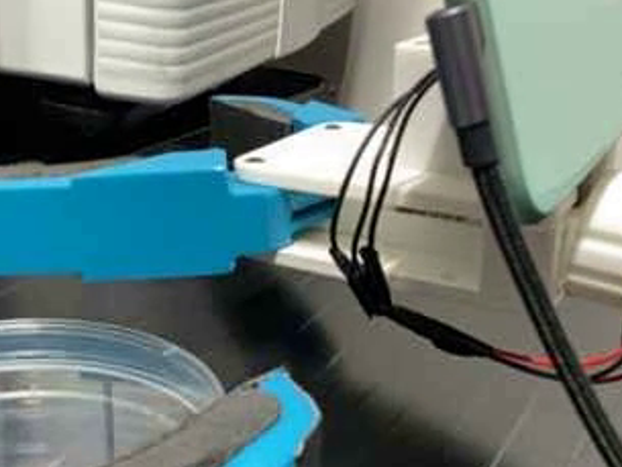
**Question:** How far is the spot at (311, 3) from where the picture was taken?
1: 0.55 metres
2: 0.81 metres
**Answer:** 1

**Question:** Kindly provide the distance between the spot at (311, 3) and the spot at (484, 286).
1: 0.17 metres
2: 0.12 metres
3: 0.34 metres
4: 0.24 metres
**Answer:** 3

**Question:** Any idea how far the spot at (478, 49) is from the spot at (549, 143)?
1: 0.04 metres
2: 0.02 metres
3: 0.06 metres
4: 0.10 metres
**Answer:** 1

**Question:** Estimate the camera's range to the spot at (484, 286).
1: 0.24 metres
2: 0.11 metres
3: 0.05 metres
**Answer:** 1

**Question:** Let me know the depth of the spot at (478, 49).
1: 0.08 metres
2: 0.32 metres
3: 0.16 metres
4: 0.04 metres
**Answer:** 3

